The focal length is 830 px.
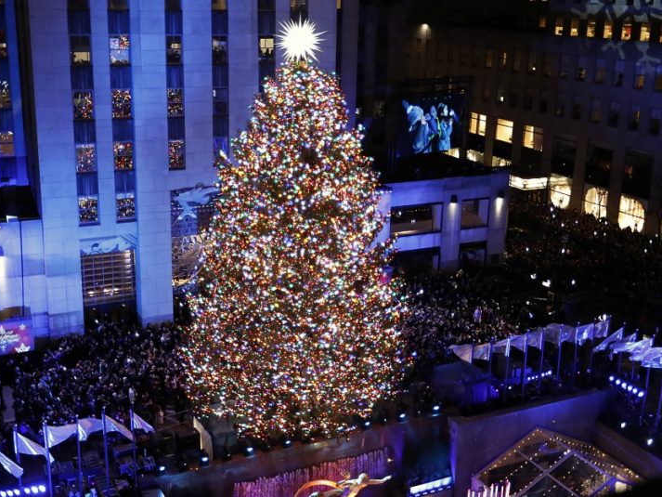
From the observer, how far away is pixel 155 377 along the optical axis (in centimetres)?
2979

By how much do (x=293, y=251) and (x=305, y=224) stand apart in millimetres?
832

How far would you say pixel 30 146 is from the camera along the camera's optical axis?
130 ft

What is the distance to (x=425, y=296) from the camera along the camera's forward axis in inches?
1499

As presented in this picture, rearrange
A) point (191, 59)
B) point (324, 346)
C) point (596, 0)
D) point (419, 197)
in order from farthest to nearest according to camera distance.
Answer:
point (596, 0)
point (419, 197)
point (191, 59)
point (324, 346)

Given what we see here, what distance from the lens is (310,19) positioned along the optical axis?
1552 inches

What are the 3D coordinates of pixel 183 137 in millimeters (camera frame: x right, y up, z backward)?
(-6824, 5150, -38008)

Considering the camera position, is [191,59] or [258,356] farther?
[191,59]

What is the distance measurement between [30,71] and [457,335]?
21.5 meters

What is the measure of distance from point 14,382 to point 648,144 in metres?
43.1

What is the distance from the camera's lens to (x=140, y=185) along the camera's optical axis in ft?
123

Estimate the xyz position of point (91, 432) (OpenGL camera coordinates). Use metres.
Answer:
(-7.12, -5.46, -24.33)

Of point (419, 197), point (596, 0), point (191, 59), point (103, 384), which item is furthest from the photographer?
point (596, 0)

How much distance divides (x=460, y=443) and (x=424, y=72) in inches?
2063

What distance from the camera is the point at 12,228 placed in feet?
117

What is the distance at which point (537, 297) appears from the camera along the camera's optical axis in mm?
41283

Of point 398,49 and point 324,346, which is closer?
point 324,346

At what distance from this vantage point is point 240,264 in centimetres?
2405

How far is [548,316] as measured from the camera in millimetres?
38587

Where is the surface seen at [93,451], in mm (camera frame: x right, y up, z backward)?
(-7543, -6455, -25985)

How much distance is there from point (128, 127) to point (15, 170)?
8.07 m

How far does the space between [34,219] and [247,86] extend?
37.5ft
